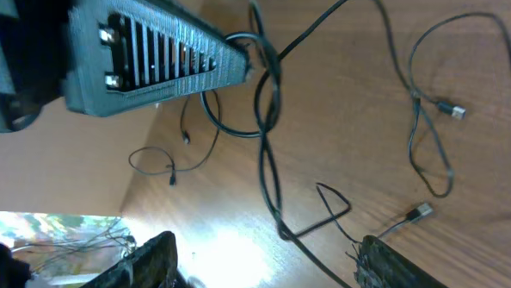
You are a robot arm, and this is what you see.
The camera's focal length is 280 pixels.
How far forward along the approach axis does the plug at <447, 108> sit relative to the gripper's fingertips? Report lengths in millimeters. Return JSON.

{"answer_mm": 262}

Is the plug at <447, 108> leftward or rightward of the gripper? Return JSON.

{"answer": "right"}

